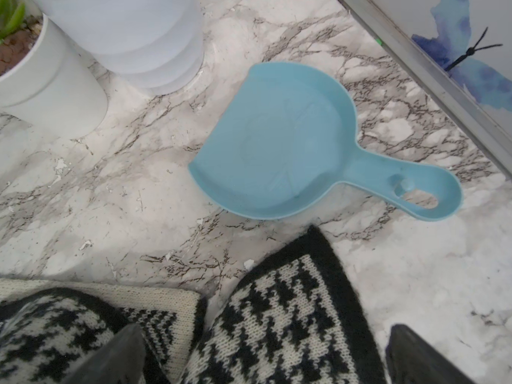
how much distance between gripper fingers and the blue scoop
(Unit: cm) Estimated at 16.8 cm.
